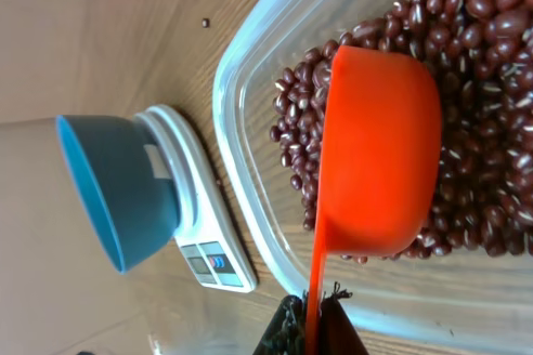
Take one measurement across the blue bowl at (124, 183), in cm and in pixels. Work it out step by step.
True span: about 14.0 cm
Edge pixels: (94, 116), (154, 252)
Span in pixels = sqrt((154 - 94)^2 + (252 - 116)^2) = 149 px
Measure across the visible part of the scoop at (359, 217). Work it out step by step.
True span: about 2.8 cm
Edge pixels: (318, 213), (421, 224)
Span in pixels = sqrt((421 - 318)^2 + (224 - 213)^2) = 104 px
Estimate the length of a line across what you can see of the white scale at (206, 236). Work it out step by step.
True span: about 21.5 cm
Edge pixels: (152, 106), (228, 290)
Span in pixels = sqrt((228 - 152)^2 + (290 - 106)^2) = 199 px
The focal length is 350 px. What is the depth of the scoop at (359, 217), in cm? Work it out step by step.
Distance = focal length * true span / span in pixels = 350 * 2.8 / 104 = 9.4 cm
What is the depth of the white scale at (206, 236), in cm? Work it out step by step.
Distance = focal length * true span / span in pixels = 350 * 21.5 / 199 = 37.8 cm
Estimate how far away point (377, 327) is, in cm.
24.0
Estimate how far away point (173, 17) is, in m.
0.326
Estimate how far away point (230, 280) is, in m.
0.379
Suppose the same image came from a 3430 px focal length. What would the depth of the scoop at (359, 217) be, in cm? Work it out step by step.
Distance = focal length * true span / span in pixels = 3430 * 2.8 / 104 = 92.3 cm
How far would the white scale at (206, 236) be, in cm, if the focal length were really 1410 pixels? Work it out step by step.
Distance = focal length * true span / span in pixels = 1410 * 21.5 / 199 = 152.3 cm
